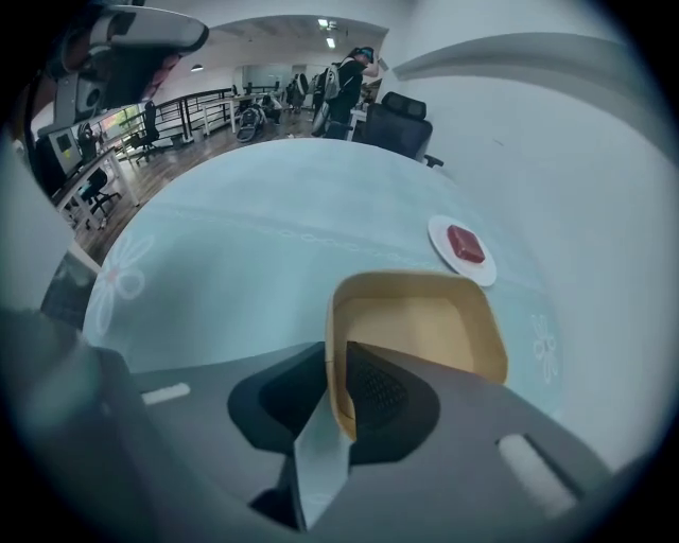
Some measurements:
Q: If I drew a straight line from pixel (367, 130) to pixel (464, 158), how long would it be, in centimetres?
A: About 73.7 centimetres.
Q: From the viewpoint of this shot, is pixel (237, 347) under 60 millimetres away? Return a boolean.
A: False
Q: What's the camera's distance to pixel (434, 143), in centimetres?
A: About 90.6 centimetres.
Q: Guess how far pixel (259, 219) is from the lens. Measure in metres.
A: About 0.200 metres.
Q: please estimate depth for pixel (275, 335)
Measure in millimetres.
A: About 129 millimetres.
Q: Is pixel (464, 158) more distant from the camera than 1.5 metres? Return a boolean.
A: False
